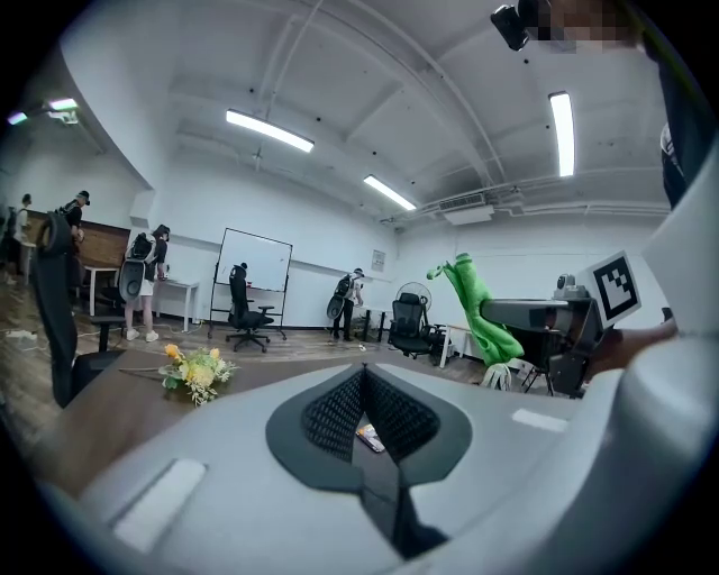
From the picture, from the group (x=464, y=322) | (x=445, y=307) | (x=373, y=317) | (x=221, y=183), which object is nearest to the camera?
(x=221, y=183)

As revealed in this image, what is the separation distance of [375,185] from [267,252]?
2.074 metres

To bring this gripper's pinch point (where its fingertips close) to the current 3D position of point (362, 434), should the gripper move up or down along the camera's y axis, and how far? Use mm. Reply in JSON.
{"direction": "down", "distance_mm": 242}

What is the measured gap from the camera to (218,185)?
85.70 inches

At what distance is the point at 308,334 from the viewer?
3.168 metres

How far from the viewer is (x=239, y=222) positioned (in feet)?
8.212

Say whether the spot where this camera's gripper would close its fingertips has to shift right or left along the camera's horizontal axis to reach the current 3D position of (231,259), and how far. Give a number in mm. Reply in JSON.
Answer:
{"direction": "left", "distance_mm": 2029}

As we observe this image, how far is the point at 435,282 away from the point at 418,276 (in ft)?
1.603

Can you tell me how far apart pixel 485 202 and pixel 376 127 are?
7.118ft

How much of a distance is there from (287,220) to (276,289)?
4.354 ft

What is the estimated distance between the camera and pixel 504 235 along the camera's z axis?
2601 mm

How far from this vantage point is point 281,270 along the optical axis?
2.782 metres

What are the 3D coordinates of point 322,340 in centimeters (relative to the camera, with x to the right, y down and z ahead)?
(-68.9, 108.1, 295.0)

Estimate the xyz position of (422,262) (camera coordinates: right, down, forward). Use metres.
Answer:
(1.541, -0.486, 4.031)

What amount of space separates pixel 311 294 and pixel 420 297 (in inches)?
85.12

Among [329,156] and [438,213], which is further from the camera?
[438,213]

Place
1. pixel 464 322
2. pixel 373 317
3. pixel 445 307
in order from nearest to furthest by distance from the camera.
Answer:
pixel 464 322 < pixel 445 307 < pixel 373 317

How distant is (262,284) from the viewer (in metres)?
2.596

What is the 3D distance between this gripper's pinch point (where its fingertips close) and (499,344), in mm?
159

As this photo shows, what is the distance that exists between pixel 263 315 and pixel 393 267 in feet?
11.645

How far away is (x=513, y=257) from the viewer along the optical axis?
8.019 feet

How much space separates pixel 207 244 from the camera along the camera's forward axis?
7.324 feet

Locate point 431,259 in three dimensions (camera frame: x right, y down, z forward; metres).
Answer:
(1.700, -0.522, 3.844)

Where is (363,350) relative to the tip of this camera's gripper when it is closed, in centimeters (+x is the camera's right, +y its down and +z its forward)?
(3.9, 115.4, 270.6)

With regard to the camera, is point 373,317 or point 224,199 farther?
point 373,317

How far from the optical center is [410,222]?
433.9cm

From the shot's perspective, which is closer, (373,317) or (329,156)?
(329,156)
